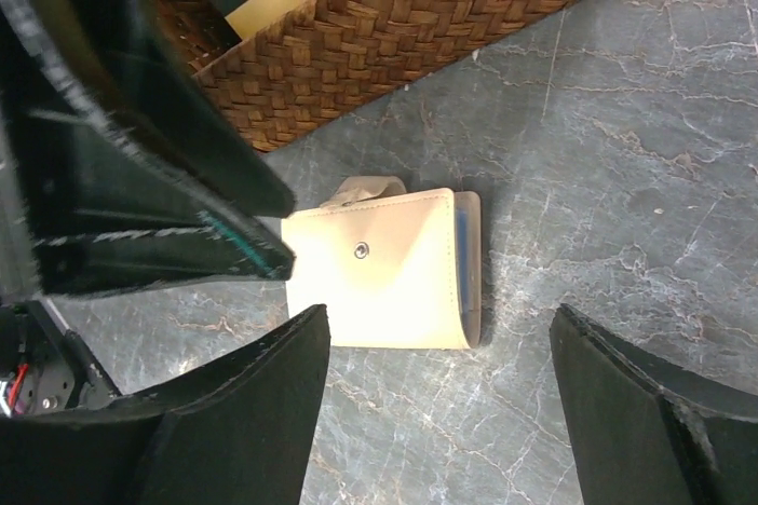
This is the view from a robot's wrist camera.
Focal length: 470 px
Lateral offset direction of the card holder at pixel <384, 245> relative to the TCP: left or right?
Left.
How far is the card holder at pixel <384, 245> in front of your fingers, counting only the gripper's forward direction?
6.7 centimeters.
